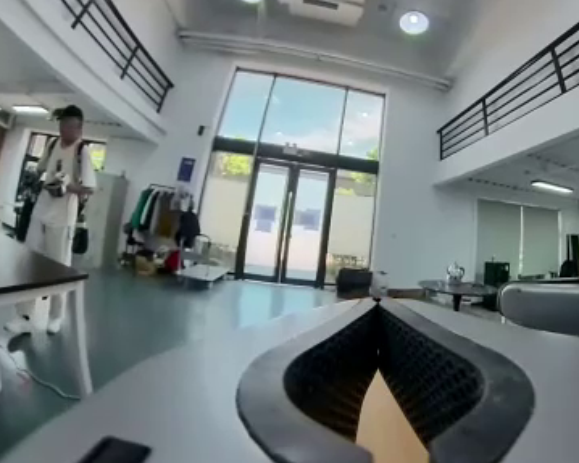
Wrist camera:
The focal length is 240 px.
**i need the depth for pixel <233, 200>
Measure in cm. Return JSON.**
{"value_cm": 437}

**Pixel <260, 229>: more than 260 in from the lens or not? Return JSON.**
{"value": false}

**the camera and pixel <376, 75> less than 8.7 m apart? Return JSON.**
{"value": true}

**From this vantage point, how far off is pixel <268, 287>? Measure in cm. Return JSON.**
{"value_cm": 406}

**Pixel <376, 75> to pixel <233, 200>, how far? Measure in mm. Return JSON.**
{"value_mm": 3602}

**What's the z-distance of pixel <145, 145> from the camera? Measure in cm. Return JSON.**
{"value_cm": 411}

